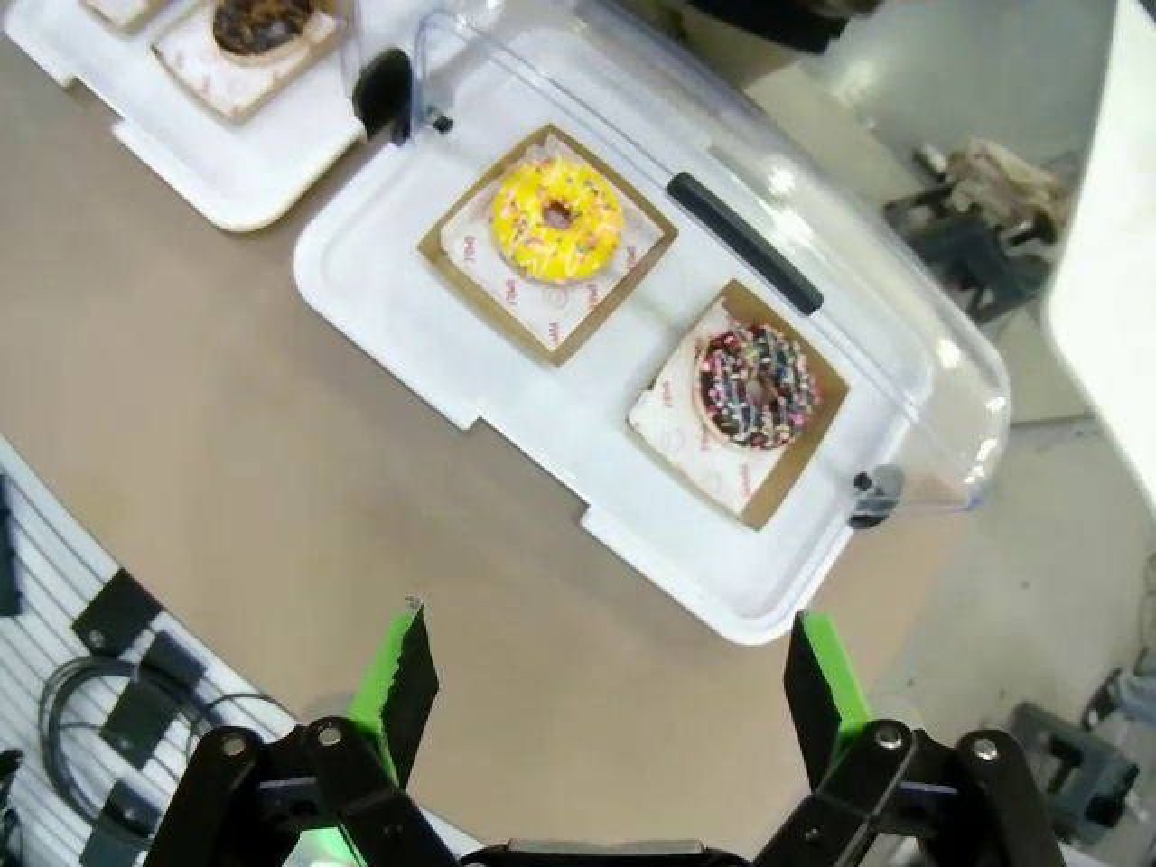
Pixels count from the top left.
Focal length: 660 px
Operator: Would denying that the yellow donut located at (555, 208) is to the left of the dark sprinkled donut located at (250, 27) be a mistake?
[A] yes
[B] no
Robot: [B]
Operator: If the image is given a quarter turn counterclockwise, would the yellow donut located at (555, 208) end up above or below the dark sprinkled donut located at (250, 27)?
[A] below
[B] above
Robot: [B]
